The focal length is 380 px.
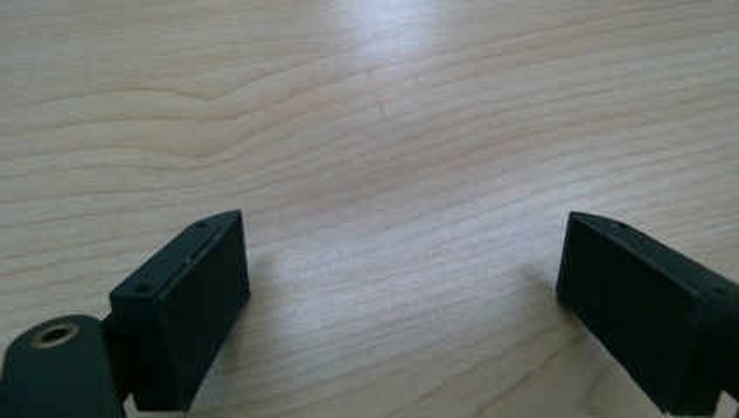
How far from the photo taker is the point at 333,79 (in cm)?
13.7

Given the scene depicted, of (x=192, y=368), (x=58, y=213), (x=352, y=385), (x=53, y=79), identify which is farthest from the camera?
(x=53, y=79)

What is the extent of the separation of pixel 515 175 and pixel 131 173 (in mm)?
121

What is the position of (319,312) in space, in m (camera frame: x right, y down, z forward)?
(-0.013, 0.027, 0.100)

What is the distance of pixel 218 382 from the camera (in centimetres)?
9.2

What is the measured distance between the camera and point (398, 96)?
13.4 centimetres

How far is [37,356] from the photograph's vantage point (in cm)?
5.3

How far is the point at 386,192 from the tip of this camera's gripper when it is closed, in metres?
0.014

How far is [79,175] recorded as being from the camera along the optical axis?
0.388ft

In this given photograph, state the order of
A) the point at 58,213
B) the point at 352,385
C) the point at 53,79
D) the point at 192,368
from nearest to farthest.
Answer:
the point at 192,368
the point at 352,385
the point at 58,213
the point at 53,79

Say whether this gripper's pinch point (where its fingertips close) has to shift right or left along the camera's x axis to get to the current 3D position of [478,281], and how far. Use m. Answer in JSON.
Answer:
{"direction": "right", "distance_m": 0.020}

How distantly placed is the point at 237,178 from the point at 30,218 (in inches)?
2.41

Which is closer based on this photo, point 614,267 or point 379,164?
point 614,267

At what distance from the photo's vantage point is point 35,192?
0.379 feet

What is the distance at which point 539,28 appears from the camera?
151 mm

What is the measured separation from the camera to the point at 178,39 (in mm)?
146

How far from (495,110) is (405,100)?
0.032 metres

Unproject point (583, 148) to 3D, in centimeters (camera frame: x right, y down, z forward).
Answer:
(7.0, -2.0, 12.4)

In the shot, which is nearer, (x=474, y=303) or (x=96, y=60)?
(x=474, y=303)

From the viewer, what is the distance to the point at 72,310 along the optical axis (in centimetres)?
10.0

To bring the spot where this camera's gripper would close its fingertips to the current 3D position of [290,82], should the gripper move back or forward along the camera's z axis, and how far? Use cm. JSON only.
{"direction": "forward", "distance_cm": 2.2}

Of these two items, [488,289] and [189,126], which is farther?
[189,126]

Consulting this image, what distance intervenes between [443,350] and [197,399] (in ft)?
0.201

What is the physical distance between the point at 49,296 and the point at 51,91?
0.078 metres

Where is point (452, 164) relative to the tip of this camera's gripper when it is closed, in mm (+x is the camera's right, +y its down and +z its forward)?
(17, -22, 8)

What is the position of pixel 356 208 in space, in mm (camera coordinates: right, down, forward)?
(-4, 0, 114)

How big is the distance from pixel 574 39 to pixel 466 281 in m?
0.111
